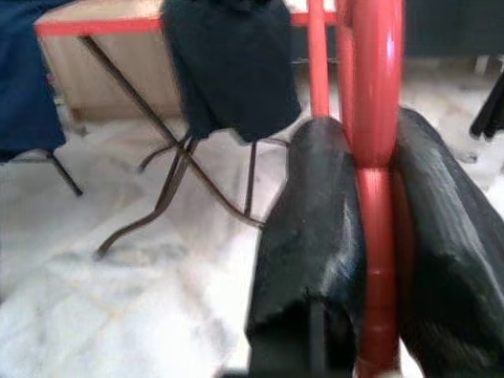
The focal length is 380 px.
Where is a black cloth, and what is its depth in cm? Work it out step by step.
Position in the image: (226, 14)
Edge pixels: (167, 41), (289, 16)
Span in the image = sqrt((289 - 167)^2 + (41 - 16)^2) = 125 px
Physical span ≈ 16.6 cm
Depth = focal length * physical span / span in the image = 380 * 16.6 / 125 = 50.5 cm
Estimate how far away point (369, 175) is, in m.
0.07
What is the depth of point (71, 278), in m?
1.00
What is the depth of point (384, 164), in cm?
7.5
